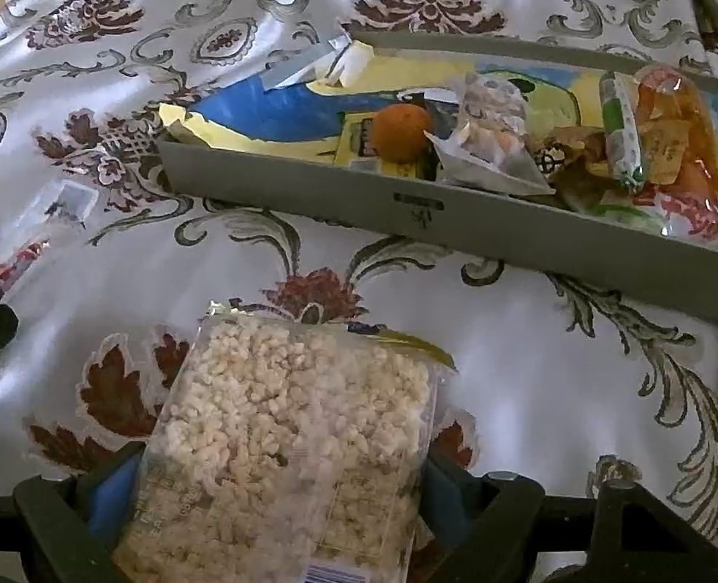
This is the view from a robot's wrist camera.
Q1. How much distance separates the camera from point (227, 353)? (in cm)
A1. 14.2 cm

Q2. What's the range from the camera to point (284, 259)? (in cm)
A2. 25.6 cm

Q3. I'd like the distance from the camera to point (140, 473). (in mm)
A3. 116 mm

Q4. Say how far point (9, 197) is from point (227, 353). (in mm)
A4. 222 mm

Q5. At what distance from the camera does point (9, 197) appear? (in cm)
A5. 26.9 cm

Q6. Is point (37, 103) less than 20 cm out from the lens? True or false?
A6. false

